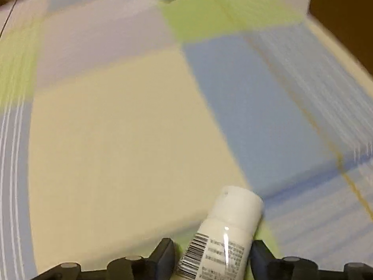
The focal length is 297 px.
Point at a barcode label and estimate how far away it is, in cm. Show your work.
Position in the image: (193, 257)
Endpoints: (184, 277), (200, 233)
Apparent size = sqrt((200 - 184)^2 + (277 - 233)^2) = 47 px
True size: about 2.4 cm
Depth = focal length * true size / apparent size = 297 * 2.4 / 47 = 15.2 cm
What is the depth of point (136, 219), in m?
0.179
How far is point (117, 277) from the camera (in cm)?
8.9
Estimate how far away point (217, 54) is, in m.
0.261
